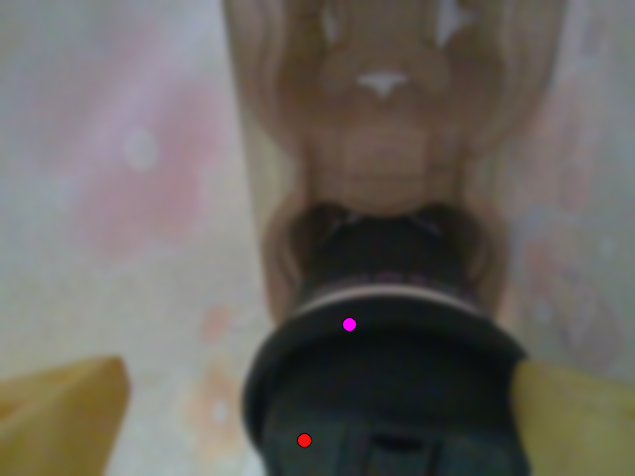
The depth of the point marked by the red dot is 3.5 inches.
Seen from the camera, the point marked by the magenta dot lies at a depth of 3.7 inches.
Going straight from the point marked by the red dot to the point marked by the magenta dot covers 1.1 inches.
